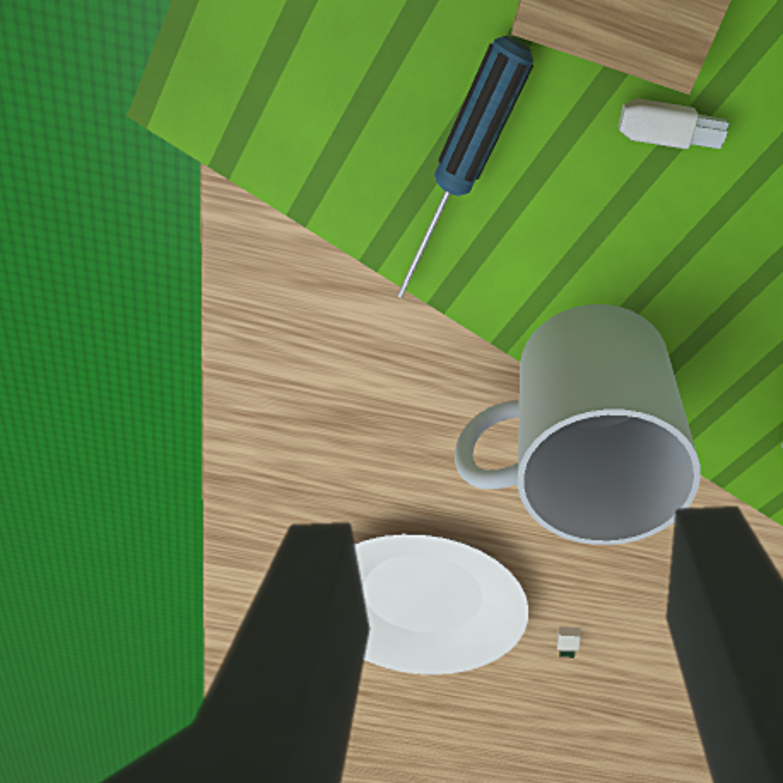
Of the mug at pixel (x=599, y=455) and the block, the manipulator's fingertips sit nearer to the block.
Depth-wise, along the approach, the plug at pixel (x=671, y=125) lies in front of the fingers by 283 mm.
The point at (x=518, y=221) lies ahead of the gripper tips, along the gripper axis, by 307 mm.
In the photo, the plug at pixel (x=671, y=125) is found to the right of the gripper.
